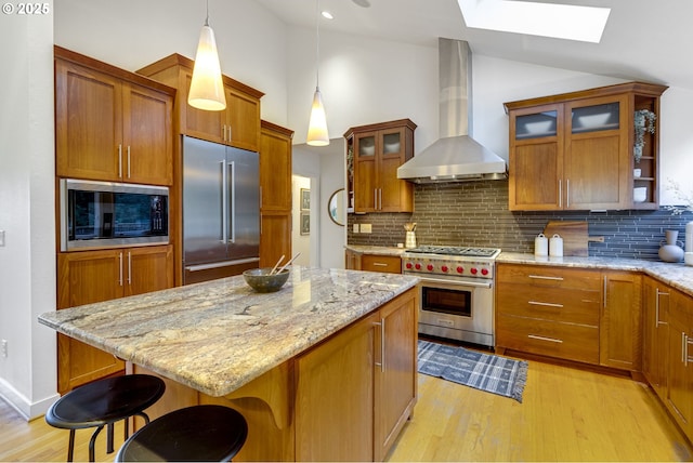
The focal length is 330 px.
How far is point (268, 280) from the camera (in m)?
1.57
